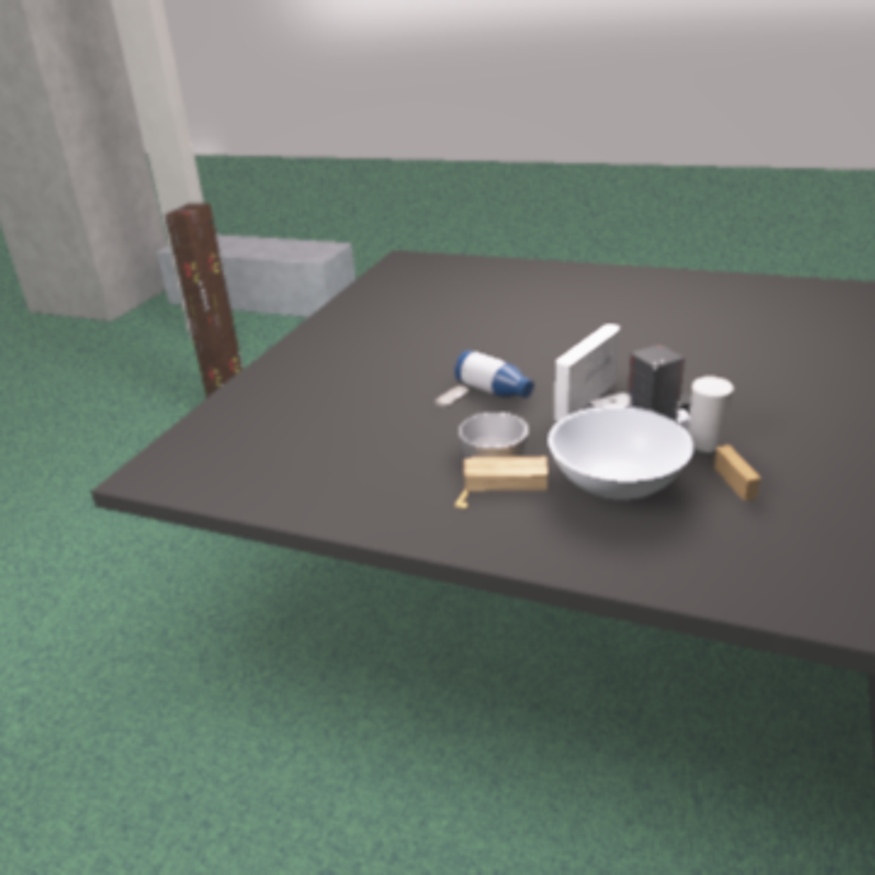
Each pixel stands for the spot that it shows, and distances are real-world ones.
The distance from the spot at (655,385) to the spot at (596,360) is 15.7 centimeters.
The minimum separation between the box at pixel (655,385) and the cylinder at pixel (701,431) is 1.4 centimeters.
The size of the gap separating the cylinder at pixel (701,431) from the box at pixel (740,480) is 3.8 centimeters.
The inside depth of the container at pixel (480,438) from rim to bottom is 3.4 centimeters.
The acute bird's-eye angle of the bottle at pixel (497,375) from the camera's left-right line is 43°.
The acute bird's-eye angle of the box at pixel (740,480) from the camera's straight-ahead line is 9°.
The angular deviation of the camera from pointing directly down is 59°.
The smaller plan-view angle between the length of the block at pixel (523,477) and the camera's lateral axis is 3°.
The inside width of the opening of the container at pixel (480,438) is 9.1 centimeters.
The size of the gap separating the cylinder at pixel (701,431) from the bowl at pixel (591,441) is 4.9 centimeters.
